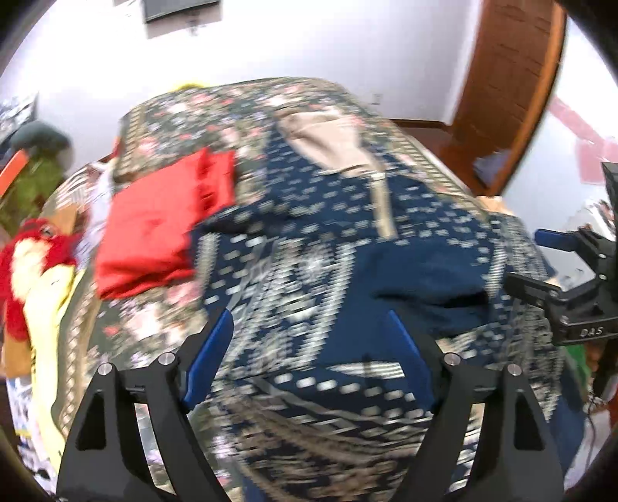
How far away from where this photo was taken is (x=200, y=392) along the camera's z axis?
66 millimetres

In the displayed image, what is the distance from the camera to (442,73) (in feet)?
4.380

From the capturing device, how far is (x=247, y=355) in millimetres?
205

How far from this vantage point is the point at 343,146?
0.335 meters

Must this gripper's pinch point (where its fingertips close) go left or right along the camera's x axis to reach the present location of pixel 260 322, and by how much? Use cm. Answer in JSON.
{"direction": "left", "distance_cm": 5.0}

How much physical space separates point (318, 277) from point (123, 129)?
22.49 inches

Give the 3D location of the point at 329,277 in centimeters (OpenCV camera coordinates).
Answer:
(2.1, 3.0, 25.4)

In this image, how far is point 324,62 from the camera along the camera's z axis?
1124 millimetres

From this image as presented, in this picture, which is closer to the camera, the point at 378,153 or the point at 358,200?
the point at 358,200

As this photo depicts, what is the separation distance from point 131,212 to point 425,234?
1.404 ft

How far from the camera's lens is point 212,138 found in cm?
45.0

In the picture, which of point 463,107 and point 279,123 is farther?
point 463,107

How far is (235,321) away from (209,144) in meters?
0.399

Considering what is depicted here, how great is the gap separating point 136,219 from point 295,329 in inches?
10.67

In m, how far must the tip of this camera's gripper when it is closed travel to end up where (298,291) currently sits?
0.116

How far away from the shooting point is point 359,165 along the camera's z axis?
1.061ft

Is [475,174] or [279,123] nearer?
[279,123]

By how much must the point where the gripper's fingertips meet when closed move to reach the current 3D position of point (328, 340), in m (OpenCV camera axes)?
(0.017, 0.050, 0.079)

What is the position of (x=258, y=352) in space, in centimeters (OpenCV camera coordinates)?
(-4.9, 9.7, 20.5)

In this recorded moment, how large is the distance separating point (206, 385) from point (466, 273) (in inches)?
11.99

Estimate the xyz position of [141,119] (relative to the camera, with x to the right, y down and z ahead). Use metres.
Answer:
(-0.399, -0.308, 0.394)

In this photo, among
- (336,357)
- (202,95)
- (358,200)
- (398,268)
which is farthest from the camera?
(202,95)

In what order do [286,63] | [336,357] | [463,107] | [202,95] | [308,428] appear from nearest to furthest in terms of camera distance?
[308,428] → [336,357] → [202,95] → [286,63] → [463,107]

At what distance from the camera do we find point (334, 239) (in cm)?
27.5

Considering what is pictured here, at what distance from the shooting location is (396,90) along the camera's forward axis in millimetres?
1419

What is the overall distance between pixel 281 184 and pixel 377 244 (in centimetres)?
14.5

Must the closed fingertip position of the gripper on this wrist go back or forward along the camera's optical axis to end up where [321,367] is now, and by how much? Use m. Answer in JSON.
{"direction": "forward", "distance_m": 0.059}
